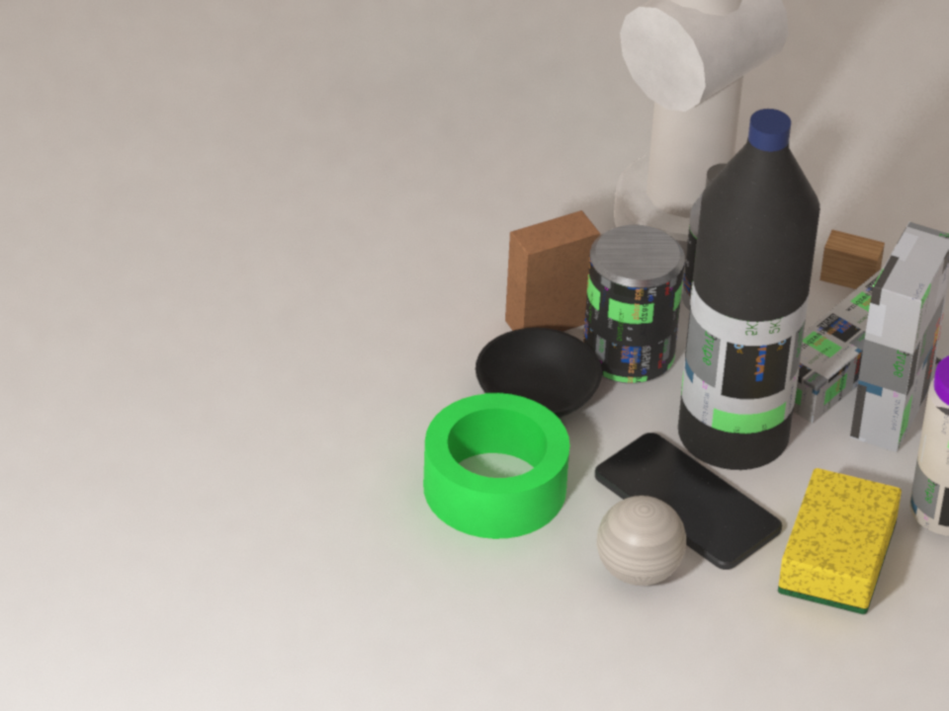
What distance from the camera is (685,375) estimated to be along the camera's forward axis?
2655 millimetres

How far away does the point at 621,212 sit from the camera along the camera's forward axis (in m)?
2.855

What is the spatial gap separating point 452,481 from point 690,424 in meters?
0.206

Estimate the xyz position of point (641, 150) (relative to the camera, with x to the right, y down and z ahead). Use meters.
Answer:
(0.143, -0.176, 2.958)

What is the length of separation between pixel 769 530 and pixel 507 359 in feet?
0.876

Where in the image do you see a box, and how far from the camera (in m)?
(902,337), 2.616 m

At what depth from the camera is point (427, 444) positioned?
2.613 metres

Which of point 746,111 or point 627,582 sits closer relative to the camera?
point 627,582

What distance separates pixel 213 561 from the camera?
2582mm

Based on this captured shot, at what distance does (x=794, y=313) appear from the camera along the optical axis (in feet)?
8.461

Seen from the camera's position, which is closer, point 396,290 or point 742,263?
point 742,263

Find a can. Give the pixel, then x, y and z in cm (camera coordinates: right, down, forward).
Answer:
[634,302], at (12.4, -4.1, 267.8)

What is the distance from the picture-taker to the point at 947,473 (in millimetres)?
2579

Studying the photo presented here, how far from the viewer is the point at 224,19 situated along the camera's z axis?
3074mm

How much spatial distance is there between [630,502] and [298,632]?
0.864 feet

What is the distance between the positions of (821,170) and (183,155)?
21.43 inches

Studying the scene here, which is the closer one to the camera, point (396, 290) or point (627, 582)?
point (627, 582)

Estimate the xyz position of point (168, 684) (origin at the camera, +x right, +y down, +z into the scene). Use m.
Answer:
(-0.221, 0.238, 2.490)

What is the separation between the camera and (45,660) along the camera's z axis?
2.503 metres
